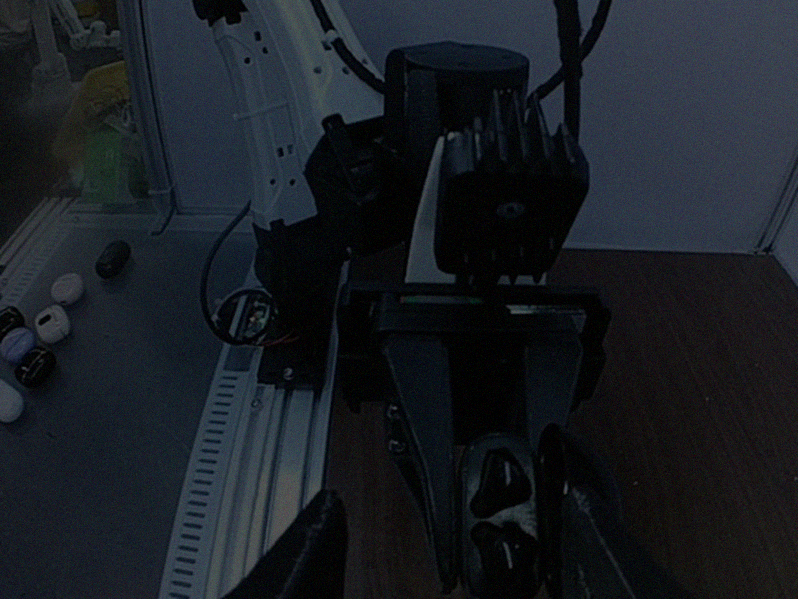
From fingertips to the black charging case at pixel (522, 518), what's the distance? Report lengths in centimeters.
2.9
